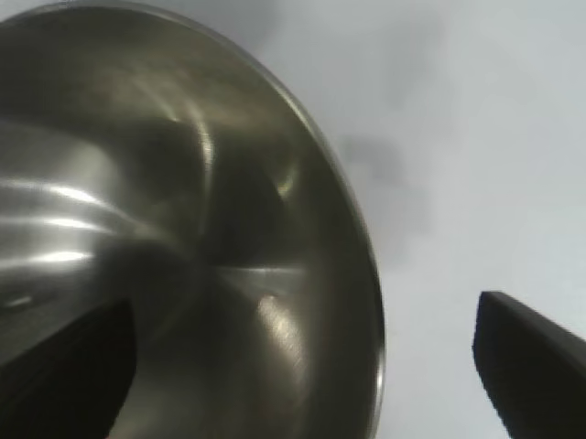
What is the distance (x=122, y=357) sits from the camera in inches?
4.48

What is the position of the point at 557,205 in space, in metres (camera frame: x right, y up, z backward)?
(0.104, 0.002, -0.189)

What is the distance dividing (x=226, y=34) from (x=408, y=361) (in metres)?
0.168

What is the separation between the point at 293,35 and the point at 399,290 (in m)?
0.123

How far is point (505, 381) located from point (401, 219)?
10.0 centimetres

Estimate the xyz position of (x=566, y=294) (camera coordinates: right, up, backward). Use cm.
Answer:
(10.6, -3.4, -18.7)

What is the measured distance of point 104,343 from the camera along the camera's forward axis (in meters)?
0.104

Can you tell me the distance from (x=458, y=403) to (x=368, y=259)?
2.70 inches

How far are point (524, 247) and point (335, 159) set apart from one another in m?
0.085

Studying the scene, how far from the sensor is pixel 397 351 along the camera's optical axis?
20.0 centimetres

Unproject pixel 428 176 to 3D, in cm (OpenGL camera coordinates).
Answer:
(5.6, 1.4, -20.0)

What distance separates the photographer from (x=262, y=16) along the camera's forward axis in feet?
0.715

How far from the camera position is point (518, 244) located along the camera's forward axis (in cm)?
19.1

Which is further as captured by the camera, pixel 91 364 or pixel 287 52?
pixel 287 52

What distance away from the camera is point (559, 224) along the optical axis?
188mm

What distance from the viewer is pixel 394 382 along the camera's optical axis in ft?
0.656

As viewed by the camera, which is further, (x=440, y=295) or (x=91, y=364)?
(x=440, y=295)

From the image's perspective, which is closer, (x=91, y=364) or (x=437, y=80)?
(x=91, y=364)

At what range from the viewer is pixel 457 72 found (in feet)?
0.652

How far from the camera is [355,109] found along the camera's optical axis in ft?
0.680
